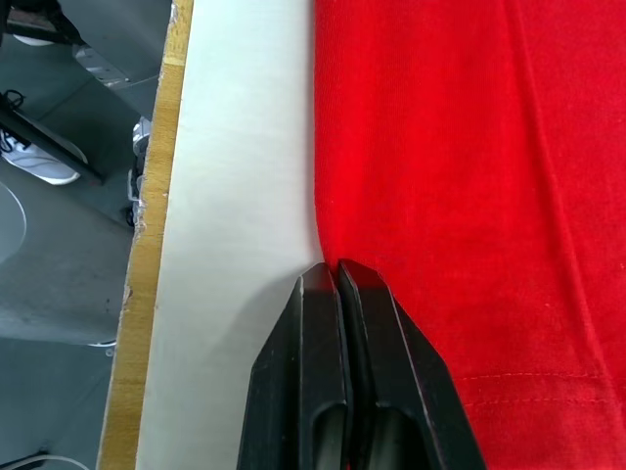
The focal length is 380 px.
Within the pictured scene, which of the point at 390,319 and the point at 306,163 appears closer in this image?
the point at 390,319

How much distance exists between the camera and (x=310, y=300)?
8.1cm

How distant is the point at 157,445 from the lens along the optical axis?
0.267 feet

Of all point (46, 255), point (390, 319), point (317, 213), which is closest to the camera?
point (390, 319)

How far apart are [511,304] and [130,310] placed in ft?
0.304

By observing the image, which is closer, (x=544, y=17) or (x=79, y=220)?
(x=544, y=17)

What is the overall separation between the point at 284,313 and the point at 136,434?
0.041 meters

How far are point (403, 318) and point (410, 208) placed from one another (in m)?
0.040

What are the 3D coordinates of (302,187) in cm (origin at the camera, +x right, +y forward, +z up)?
(-0.3, 10.3, 1.2)

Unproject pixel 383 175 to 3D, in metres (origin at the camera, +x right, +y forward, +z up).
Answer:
(0.019, 0.105, 0.016)

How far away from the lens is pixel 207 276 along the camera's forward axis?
0.094m

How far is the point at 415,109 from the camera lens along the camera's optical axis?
0.371 ft

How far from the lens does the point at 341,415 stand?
0.058 meters

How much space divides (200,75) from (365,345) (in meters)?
0.090

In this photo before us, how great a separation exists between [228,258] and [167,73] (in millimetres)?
58

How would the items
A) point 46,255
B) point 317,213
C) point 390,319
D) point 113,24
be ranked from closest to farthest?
point 390,319
point 317,213
point 46,255
point 113,24

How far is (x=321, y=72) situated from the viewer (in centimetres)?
11.2

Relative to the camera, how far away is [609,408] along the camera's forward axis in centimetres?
8.6

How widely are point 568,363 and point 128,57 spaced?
0.395m

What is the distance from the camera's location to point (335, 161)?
0.103 meters

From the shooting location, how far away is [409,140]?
4.32 inches

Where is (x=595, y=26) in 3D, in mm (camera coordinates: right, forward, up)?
(94, 128, 69)

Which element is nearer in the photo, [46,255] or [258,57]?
[258,57]
